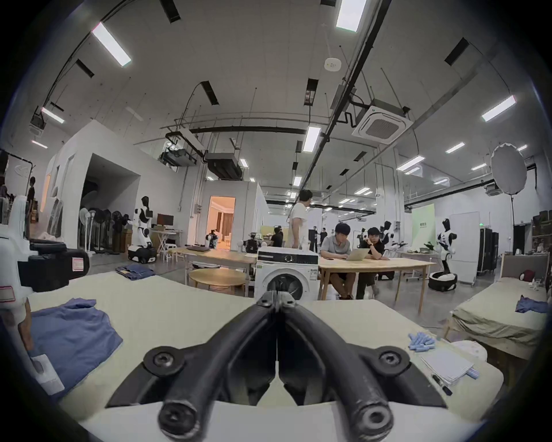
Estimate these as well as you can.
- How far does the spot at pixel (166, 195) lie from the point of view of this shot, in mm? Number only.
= 5200
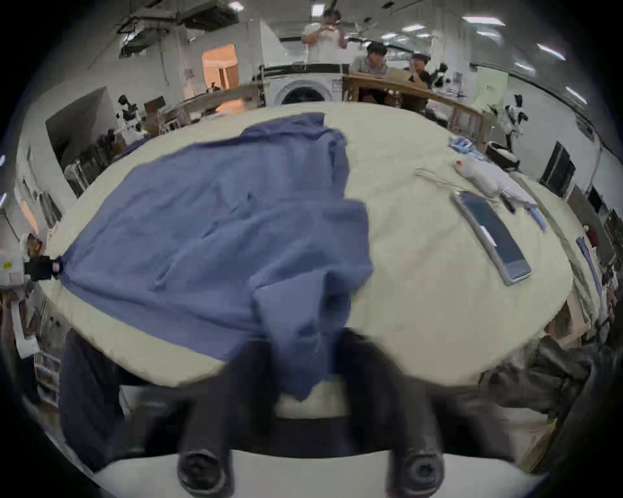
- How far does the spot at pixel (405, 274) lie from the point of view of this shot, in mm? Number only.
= 151
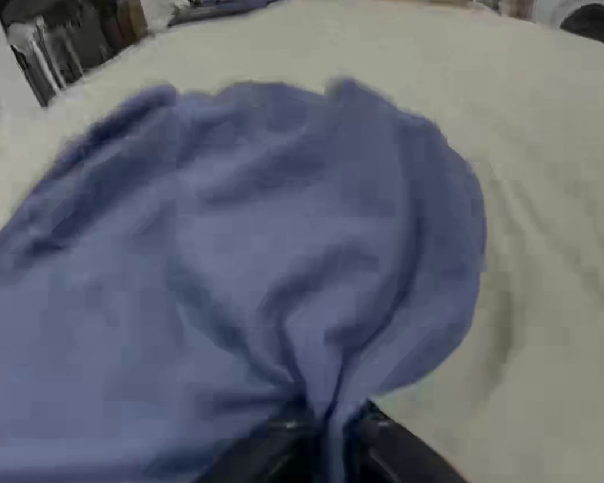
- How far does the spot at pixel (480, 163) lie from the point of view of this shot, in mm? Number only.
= 201
